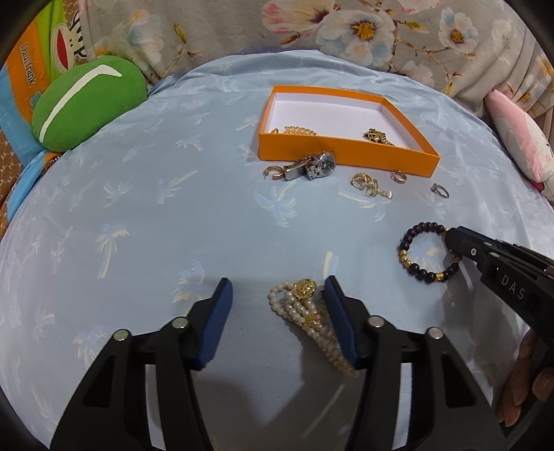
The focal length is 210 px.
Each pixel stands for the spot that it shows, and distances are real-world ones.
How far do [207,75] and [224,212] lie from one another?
456 mm

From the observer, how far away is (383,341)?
63 millimetres

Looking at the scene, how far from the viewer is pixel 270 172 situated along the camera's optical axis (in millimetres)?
201

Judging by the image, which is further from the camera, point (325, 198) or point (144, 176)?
point (144, 176)

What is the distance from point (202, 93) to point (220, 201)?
354 mm

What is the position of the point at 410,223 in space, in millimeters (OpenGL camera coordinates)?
(116, 2, -159)

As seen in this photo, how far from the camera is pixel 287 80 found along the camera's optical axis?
39.1 cm

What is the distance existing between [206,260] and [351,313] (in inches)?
3.88

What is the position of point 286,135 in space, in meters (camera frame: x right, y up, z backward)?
(0.009, 0.086, -0.191)

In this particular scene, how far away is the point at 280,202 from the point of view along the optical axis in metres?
0.173

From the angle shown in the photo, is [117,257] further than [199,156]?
No

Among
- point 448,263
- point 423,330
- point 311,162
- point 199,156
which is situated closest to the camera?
point 423,330

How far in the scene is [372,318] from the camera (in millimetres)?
75

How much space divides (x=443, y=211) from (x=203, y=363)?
9.22 inches

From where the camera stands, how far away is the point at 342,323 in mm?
84

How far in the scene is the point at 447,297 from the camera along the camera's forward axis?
11.3 cm

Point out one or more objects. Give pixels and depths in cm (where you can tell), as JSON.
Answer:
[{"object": "orange-and-green cartoon cushion", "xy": [31, 66]}, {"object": "pearl bracelet", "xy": [305, 319]}, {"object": "blue palm-print cloth", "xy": [139, 215], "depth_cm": 16.4}]

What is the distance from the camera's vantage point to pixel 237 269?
13.4 centimetres
